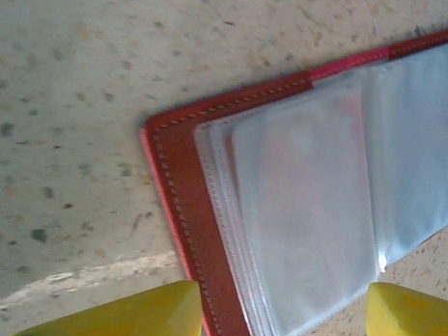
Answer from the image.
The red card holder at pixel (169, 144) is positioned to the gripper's left.
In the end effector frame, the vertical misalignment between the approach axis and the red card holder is 29 mm up.
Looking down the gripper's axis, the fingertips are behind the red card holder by 30 mm.
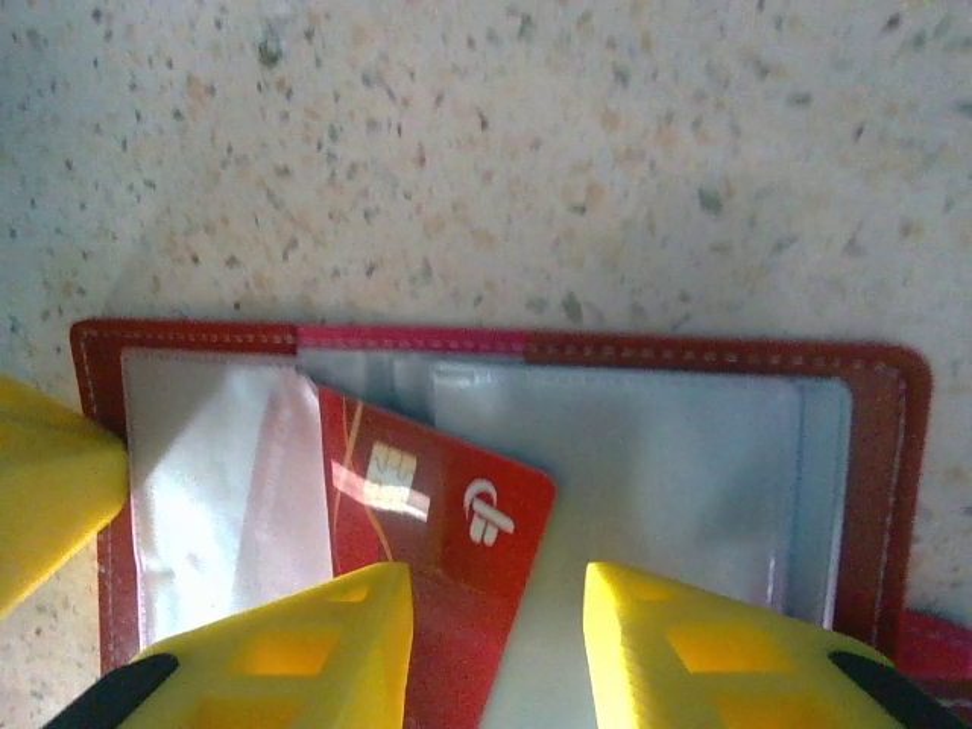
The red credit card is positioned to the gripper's left.
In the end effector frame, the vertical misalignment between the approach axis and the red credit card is 4 mm up.
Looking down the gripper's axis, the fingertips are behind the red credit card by 18 mm.
